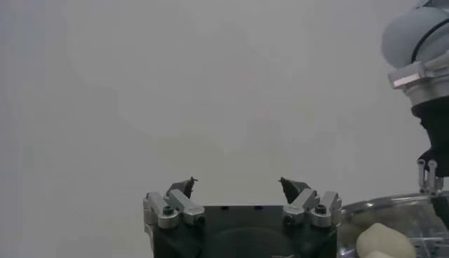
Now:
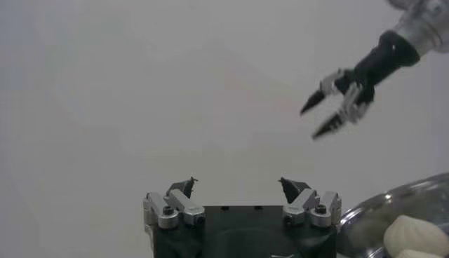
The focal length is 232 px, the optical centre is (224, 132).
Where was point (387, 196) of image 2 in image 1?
[369, 204]
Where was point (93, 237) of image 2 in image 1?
[80, 195]
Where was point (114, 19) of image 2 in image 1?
out of view
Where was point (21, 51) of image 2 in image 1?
out of view
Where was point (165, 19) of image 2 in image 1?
out of view
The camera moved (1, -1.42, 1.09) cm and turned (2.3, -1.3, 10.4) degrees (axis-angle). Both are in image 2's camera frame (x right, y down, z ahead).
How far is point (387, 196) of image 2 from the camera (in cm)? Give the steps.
Same point in image 1: (369, 204)
Lens distortion: small
Corrected for the turn = (369, 204) rotated by (-2.3, 1.3, -10.4) degrees = (390, 187)
Parallax in y = 187 - 196 = -9 px, too small to triangulate
Estimated depth ≈ 39.5 cm
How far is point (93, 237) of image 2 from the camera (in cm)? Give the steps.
Same point in image 1: (80, 195)
Lens distortion: small
Corrected for the turn = (80, 195) rotated by (-2.3, 1.3, -10.4) degrees = (100, 229)
Parallax in y = 229 - 237 = -8 px, too small to triangulate
Estimated depth ≈ 51.3 cm
